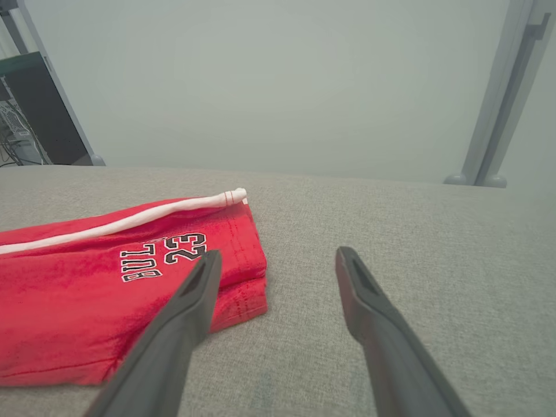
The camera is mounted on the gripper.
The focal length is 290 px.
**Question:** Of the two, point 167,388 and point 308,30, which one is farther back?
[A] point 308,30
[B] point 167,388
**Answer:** [A]

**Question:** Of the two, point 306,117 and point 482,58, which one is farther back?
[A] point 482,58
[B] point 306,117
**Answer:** [B]

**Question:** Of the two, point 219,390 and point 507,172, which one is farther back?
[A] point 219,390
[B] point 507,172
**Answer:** [B]

